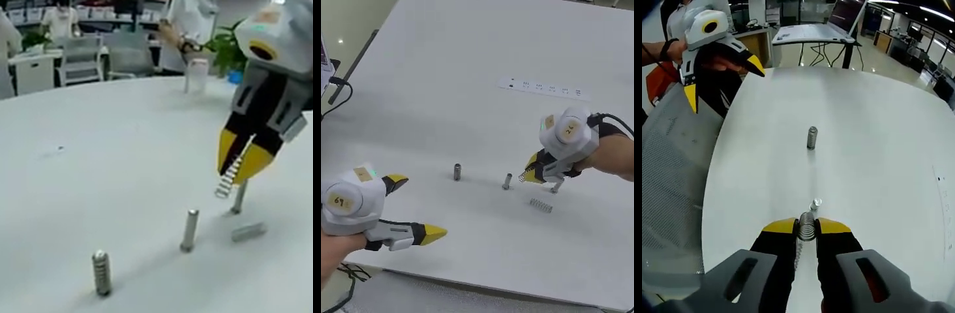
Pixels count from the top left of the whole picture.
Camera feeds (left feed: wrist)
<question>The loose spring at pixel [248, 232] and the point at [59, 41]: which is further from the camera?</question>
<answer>The point at [59, 41] is further.</answer>
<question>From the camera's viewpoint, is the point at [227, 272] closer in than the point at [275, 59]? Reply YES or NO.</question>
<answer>NO</answer>
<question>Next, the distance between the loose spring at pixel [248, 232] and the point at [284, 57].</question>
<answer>Estimated: 23.6 centimeters.</answer>
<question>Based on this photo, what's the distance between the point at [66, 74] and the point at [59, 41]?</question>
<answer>91.1 centimeters</answer>
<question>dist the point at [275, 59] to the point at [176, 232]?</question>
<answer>They're about 24.2 centimeters apart.</answer>
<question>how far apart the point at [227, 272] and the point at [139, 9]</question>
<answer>Just about 436.2 centimeters.</answer>
